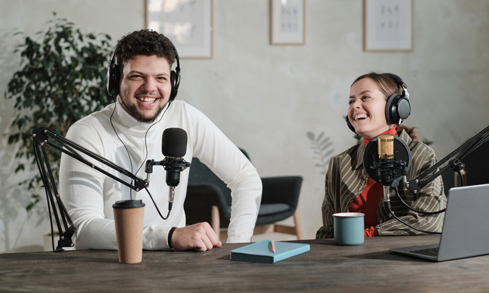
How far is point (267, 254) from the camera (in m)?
1.256
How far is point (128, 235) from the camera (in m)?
1.201
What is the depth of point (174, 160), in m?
1.354
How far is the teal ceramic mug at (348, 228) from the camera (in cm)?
139.1
